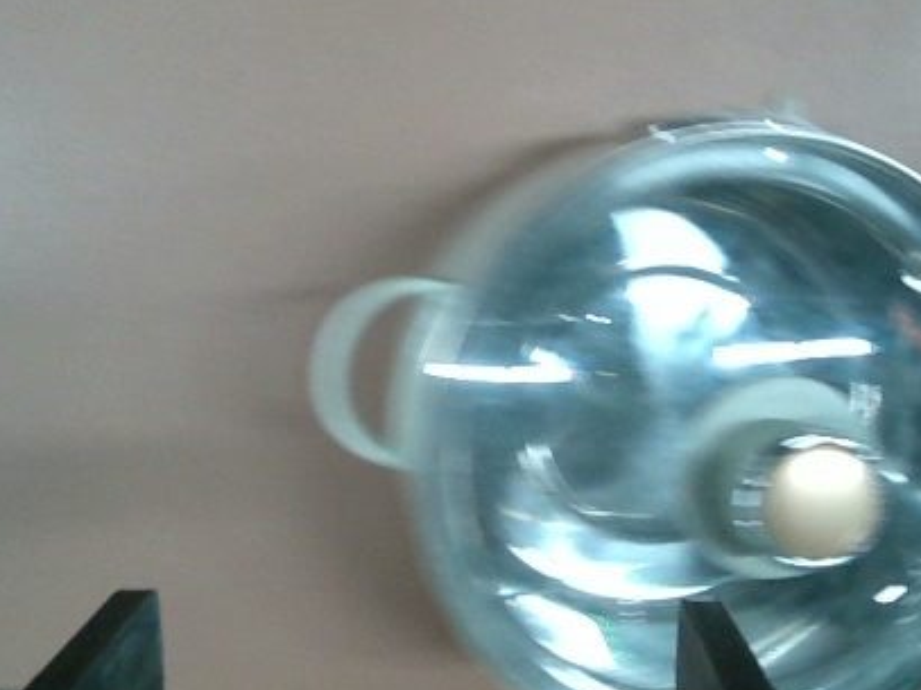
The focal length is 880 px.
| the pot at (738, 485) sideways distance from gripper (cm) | right 9.0 |
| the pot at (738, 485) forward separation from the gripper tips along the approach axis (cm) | 10.4 |
